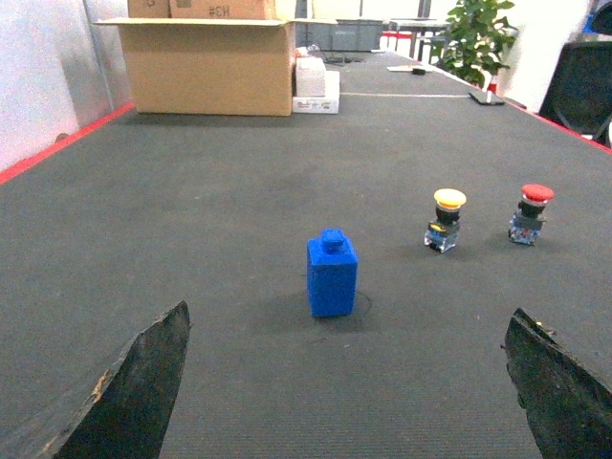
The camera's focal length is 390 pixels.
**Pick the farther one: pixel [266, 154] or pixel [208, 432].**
pixel [266, 154]

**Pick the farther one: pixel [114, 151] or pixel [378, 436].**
pixel [114, 151]

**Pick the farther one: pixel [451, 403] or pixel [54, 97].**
pixel [54, 97]

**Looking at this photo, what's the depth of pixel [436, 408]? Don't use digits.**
thirty-two centimetres

